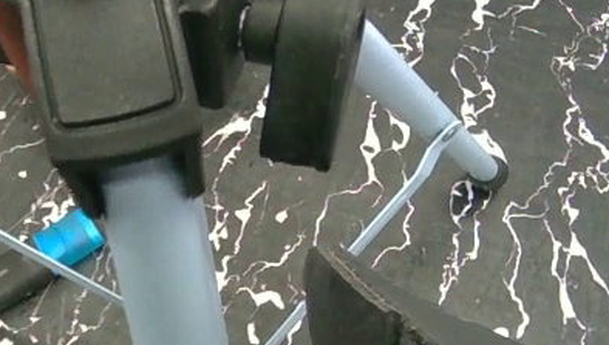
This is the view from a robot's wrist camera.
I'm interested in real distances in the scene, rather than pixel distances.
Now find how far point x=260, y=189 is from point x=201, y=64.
Straight line: 0.296 m.

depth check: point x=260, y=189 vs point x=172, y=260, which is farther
It would be point x=260, y=189.

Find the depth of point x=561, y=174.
Depth: 0.397 m.

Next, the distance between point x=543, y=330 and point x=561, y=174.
~0.091 m

